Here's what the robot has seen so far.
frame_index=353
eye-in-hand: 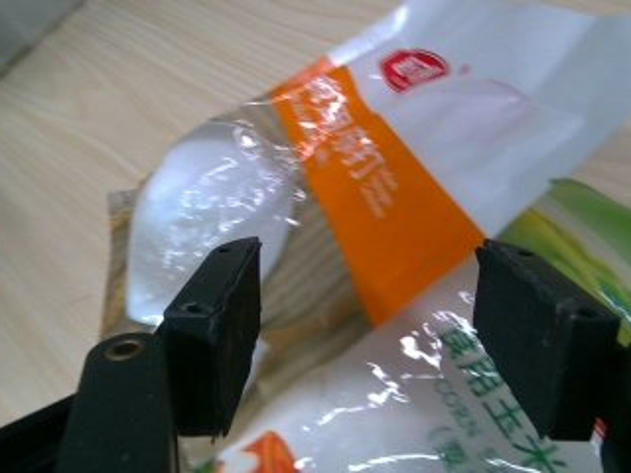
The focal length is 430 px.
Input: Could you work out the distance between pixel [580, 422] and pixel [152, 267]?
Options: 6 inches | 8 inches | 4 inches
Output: 6 inches
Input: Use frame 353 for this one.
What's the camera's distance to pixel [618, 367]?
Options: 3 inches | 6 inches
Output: 3 inches
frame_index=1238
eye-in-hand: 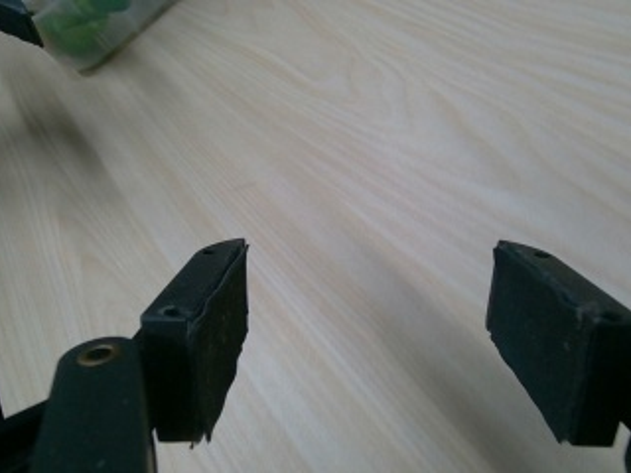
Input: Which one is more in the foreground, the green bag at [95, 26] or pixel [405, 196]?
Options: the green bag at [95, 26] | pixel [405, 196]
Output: pixel [405, 196]
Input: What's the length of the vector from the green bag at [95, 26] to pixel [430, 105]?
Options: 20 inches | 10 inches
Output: 10 inches
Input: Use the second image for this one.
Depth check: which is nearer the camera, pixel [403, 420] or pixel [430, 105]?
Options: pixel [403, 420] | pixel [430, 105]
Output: pixel [403, 420]
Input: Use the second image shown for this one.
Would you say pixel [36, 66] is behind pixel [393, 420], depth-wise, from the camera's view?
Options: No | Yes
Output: Yes
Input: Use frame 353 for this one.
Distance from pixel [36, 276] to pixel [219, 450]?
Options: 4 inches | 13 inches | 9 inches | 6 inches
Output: 6 inches
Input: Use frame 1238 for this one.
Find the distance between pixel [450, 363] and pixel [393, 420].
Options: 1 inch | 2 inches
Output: 1 inch
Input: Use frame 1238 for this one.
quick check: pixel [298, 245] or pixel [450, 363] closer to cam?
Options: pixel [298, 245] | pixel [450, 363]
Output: pixel [450, 363]
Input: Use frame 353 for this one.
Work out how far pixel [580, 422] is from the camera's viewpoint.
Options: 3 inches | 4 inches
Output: 3 inches
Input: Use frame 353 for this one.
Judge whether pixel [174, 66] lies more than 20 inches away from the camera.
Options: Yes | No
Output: No
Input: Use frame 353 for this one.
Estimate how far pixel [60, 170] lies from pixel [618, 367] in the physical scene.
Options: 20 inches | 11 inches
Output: 11 inches
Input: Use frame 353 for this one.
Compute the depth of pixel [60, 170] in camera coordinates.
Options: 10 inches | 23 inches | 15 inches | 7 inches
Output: 10 inches
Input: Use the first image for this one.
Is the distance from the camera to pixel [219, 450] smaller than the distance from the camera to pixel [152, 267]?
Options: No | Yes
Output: Yes
